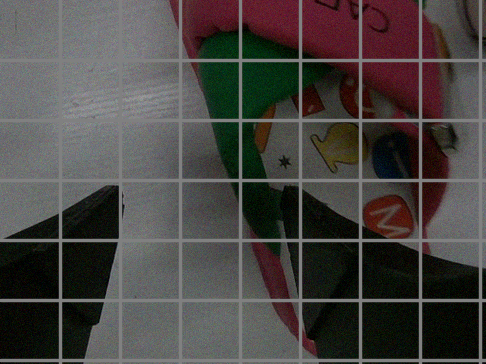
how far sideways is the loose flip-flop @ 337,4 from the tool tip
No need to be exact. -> Maybe 4 centimeters right.
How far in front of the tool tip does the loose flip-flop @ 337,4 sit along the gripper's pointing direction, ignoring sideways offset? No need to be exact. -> 2 centimeters or so.
